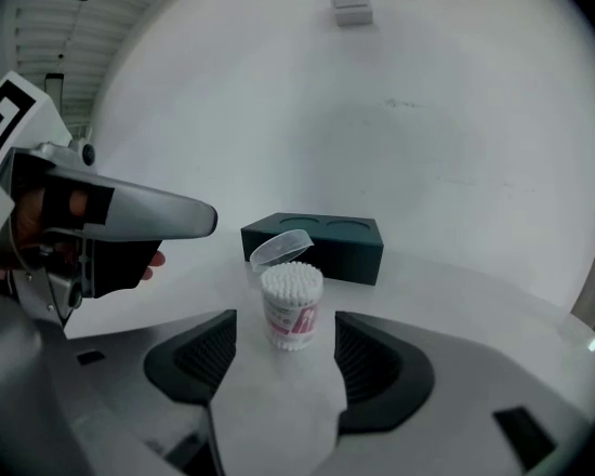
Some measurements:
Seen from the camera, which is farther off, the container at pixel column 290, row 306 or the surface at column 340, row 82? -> surface at column 340, row 82
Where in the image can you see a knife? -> No knife in view
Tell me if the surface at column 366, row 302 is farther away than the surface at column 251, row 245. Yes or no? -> No
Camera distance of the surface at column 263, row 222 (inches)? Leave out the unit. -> 12.6
